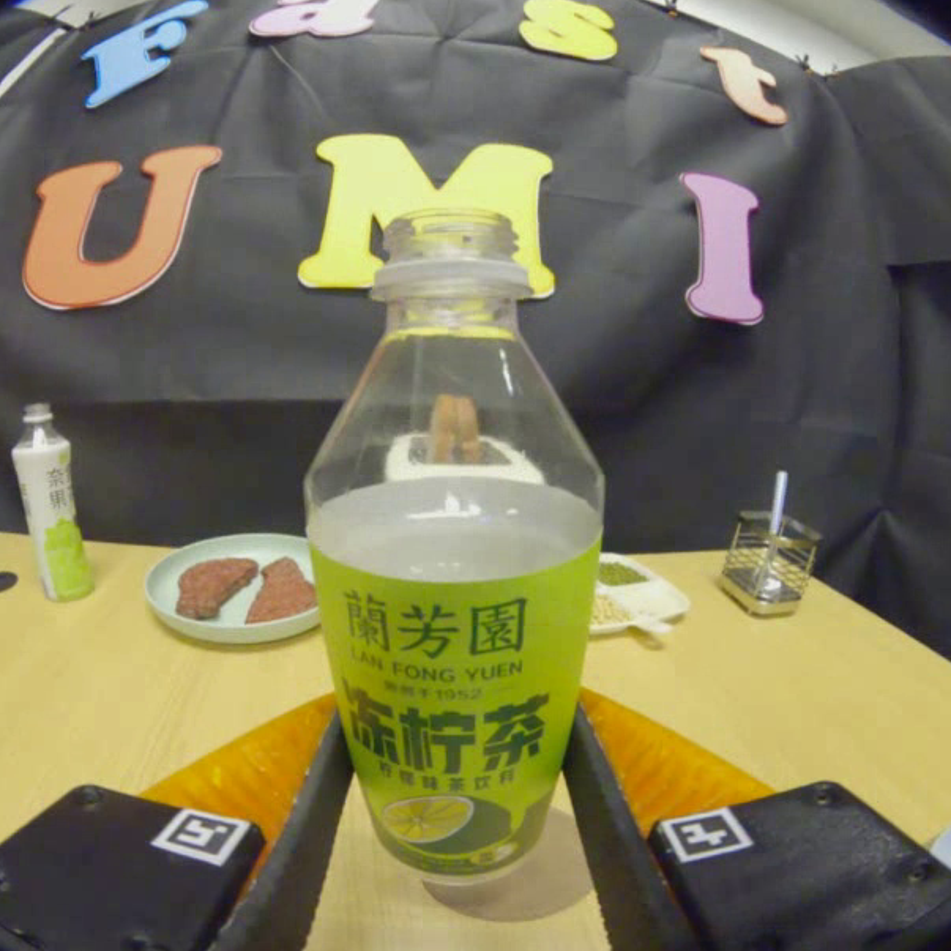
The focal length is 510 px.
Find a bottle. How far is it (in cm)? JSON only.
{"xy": [451, 473], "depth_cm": 9.1}
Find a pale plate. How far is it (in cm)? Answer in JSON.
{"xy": [262, 548], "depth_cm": 51.8}
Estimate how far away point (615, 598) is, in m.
0.446
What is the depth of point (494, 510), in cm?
9.0
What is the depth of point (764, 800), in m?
0.066
